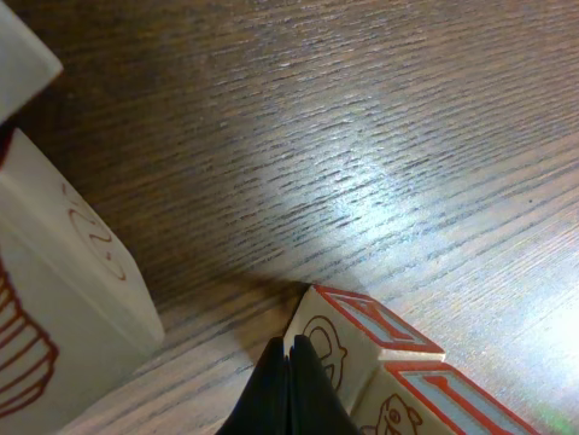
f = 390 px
### Camera distance of the surface at (574, 140)? Roughly is fine.
Roughly 158 mm.

### What distance is the surface at (349, 253) from the camera at? Roughly is fine.
I'd estimate 114 mm.

### From this vantage point, how far off is the surface at (328, 297)? Roughly is fine.
That's 106 mm.

### Is the surface at (151, 373) more in the foreground than the surface at (364, 265)?
yes

### Say the depth of the surface at (443, 24). Roughly is fine.
Roughly 103 mm from the viewpoint.

### What's the z-distance of the surface at (414, 82) from the camera? Roughly is fine.
About 105 mm.

### Roughly how far is the surface at (443, 24) from the surface at (364, 265) in the actual scene? Roughly is fine.
Just about 70 mm.

